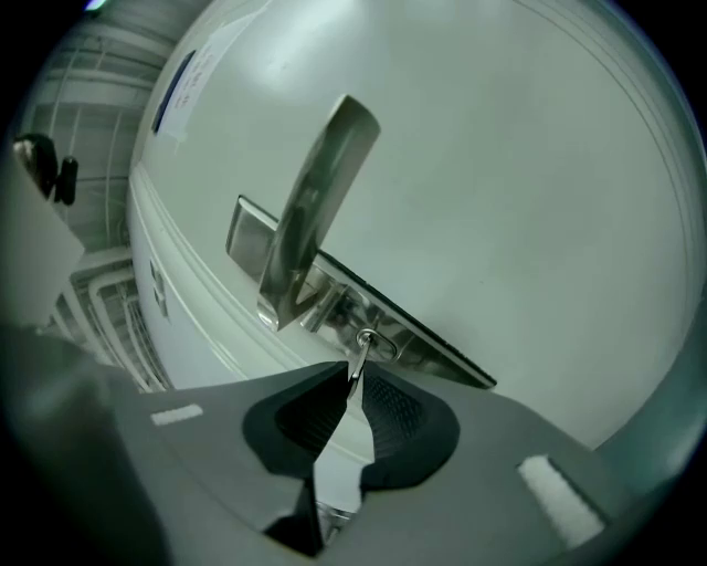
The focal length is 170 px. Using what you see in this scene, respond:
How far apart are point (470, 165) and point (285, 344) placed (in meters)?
0.244

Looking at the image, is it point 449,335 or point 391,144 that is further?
point 449,335

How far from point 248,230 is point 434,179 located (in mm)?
167

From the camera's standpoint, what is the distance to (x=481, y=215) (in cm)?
9.3

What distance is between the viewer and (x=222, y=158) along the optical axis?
0.142 metres

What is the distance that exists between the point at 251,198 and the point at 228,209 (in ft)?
0.147

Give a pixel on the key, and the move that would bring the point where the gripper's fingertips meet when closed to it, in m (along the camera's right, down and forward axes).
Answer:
[365,344], offset (0.016, 0.004, 0.036)

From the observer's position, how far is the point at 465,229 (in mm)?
99

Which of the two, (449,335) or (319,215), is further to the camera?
(449,335)

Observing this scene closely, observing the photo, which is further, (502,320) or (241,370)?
(241,370)

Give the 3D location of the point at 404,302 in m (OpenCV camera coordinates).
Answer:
(0.039, 0.017, 0.127)

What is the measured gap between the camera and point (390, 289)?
0.420 feet

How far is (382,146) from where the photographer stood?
0.323 ft

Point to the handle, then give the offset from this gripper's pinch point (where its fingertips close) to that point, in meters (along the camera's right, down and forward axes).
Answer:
[322,199], offset (-0.006, -0.085, -0.044)

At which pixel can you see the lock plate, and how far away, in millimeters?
(253, 241), 145 millimeters

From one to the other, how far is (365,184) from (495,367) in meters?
0.193

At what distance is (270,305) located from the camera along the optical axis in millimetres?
83

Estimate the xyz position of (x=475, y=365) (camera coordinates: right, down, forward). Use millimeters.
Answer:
(109, 77, 122)

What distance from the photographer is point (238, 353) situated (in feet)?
0.666

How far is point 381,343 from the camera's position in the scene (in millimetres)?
139
